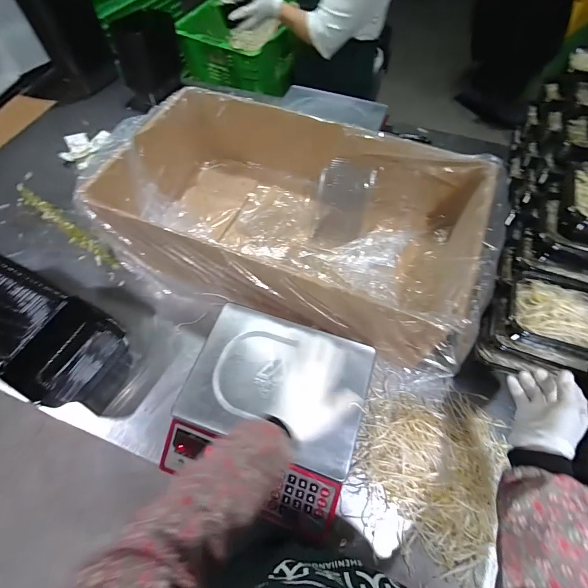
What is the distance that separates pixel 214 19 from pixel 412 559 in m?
1.729

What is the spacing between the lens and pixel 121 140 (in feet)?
2.258

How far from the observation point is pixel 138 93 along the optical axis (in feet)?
3.412

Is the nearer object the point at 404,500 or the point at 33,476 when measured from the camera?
the point at 404,500

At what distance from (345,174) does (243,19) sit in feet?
2.371

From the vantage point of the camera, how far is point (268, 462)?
410mm

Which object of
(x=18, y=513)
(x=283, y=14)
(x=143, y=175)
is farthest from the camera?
(x=18, y=513)

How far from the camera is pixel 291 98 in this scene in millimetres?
920

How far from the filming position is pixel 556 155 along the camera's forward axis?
63.7cm

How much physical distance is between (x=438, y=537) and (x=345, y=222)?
652mm

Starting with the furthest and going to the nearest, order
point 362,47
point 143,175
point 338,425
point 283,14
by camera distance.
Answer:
1. point 362,47
2. point 283,14
3. point 143,175
4. point 338,425

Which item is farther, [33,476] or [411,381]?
[33,476]

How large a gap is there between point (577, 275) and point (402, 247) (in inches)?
12.36

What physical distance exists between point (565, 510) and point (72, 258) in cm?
102.2

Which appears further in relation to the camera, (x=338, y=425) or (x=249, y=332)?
(x=249, y=332)

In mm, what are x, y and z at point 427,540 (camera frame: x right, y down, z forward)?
(215, 396, 510)

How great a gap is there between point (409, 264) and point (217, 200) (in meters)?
0.526

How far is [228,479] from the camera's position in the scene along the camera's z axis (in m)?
0.374

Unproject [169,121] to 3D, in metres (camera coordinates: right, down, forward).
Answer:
(-0.299, -0.413, 0.762)

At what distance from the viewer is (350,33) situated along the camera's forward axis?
3.344ft

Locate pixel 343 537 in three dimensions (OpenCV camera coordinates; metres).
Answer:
(0.081, 0.396, 0.518)

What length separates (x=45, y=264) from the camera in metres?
0.783

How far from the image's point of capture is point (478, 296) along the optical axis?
0.476 meters
